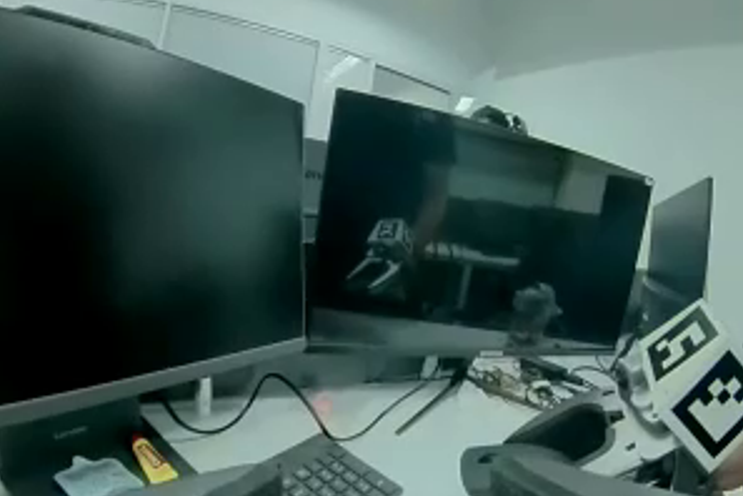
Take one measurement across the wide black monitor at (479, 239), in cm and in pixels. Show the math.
Physical span ≈ 35.8 cm
Endpoints: (463, 354), (495, 128)
Span in the image = sqrt((495 - 463)^2 + (354 - 128)^2) = 228 px
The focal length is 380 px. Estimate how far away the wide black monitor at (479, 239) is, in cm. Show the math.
Distance = focal length * physical span / span in the image = 380 * 35.8 / 228 = 59.7 cm
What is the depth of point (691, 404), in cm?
18.3
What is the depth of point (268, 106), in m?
0.415
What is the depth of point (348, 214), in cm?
49.9
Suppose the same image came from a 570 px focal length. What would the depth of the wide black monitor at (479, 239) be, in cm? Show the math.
Distance = focal length * physical span / span in the image = 570 * 35.8 / 228 = 89.5 cm
